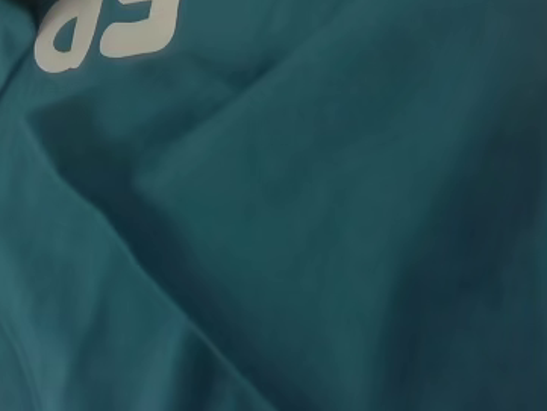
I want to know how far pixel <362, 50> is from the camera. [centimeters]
Approximately 25.8 cm.

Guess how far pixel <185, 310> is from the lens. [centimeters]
Approximately 26.8 cm.

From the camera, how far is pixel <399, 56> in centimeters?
Approximately 25.1 cm.

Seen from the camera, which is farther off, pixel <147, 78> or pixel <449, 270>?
Pixel <147, 78>.

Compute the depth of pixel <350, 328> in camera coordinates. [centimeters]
Approximately 23.8 cm.

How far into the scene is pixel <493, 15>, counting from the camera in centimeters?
Approximately 23.2 cm.

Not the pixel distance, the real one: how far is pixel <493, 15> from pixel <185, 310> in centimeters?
Approximately 11.8 cm.

